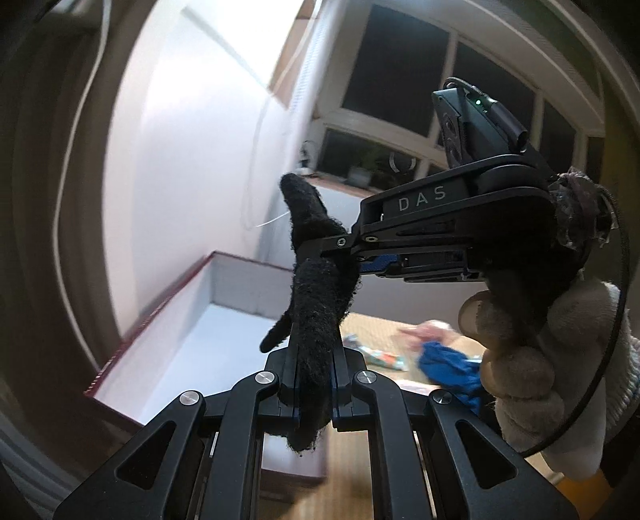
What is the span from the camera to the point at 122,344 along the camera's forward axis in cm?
15.6

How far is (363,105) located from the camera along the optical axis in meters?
1.212

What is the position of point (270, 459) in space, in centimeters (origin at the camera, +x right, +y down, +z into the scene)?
(-4.5, 19.2, 18.4)

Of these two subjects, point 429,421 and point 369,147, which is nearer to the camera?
point 429,421

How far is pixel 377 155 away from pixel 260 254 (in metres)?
0.987

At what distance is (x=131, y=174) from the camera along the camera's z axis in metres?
0.142

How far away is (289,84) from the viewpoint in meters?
0.567

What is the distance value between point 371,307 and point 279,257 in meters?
0.367

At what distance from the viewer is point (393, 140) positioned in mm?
1282

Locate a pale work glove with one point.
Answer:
(520,360)

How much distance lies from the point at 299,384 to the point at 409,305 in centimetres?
85.6

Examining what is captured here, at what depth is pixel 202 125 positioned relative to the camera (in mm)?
219

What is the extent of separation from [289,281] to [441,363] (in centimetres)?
27.9

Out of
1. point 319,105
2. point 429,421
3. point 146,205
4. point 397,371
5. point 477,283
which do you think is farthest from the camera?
point 319,105

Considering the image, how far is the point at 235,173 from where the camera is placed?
0.372 meters

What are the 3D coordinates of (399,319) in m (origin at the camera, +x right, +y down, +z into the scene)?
(0.314, 0.208, 0.878)

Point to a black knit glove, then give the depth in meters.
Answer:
(316, 304), 0.106 meters

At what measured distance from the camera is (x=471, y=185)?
0.062m

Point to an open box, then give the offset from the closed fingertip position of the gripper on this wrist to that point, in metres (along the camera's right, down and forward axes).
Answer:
(180,320), offset (-0.172, 0.037, 0.143)

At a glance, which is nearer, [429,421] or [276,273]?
[429,421]
